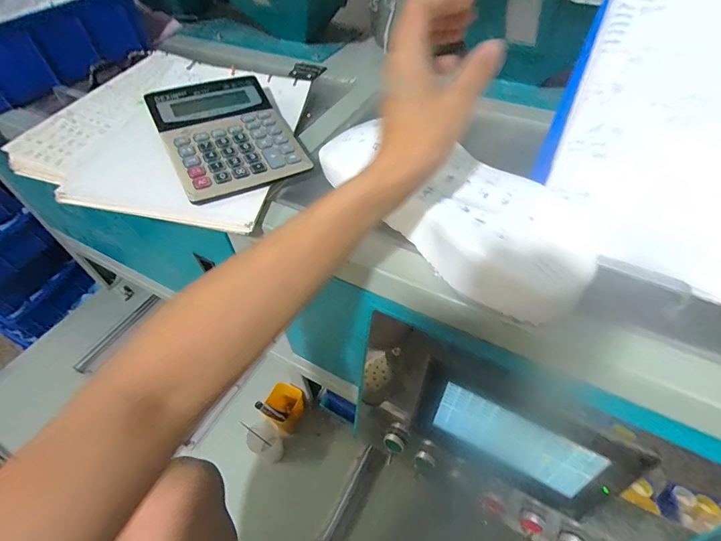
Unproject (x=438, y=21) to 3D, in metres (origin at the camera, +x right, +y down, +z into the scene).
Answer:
(0.053, -0.168, 0.256)

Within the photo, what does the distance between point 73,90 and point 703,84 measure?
0.766m

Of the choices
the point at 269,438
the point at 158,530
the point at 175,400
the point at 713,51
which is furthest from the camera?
the point at 269,438

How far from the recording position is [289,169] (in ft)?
1.416

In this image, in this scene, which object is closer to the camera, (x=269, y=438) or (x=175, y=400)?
(x=175, y=400)

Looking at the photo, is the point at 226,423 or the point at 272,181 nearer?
the point at 272,181

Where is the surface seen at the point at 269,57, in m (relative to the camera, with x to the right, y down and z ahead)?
(-0.146, -0.342, 0.607)

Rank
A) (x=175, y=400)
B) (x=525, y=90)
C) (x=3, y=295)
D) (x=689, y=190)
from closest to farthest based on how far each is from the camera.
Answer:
(x=175, y=400), (x=689, y=190), (x=525, y=90), (x=3, y=295)

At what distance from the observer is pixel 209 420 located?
0.827 meters

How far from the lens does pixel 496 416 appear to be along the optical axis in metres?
0.382

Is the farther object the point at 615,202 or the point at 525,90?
the point at 525,90

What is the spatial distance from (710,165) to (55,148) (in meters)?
0.674

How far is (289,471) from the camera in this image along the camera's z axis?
801 mm

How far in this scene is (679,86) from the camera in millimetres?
321

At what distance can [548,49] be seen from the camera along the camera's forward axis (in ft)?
1.544

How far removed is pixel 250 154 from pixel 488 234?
283 mm

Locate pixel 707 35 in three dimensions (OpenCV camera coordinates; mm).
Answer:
(276, -187, 300)

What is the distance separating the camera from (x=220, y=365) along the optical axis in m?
0.248

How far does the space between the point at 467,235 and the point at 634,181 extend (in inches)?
7.40

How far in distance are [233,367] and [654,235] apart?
0.383 metres

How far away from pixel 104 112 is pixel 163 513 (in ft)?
1.627

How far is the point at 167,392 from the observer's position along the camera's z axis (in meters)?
0.228

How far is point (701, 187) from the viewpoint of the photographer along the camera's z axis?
33.4 centimetres
